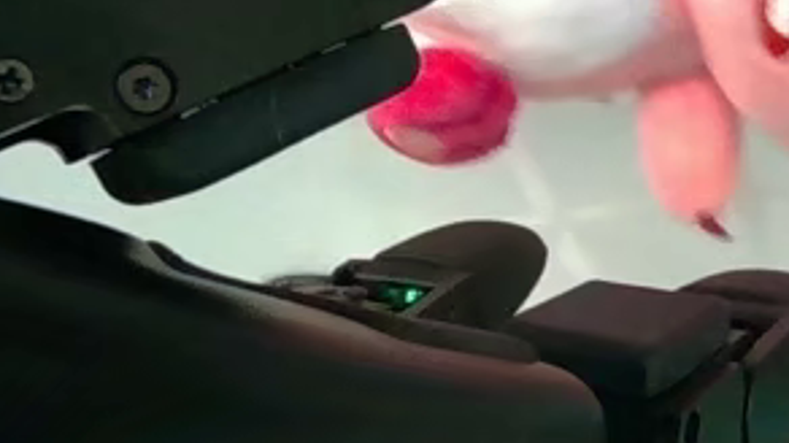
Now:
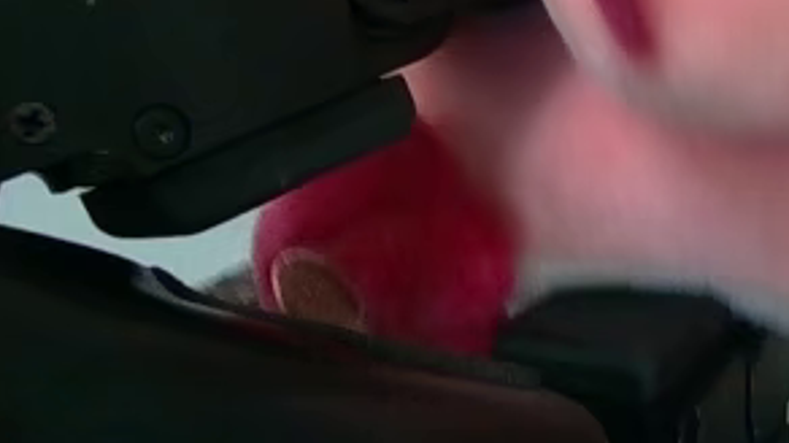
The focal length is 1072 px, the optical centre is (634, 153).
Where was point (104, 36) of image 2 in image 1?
on the gripper
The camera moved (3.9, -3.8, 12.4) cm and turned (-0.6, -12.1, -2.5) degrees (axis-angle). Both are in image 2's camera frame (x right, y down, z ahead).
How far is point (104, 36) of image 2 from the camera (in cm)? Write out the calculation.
Match in image 1: it moves with the camera, so can't triangulate
Depth by eye ≈ 7.1 cm
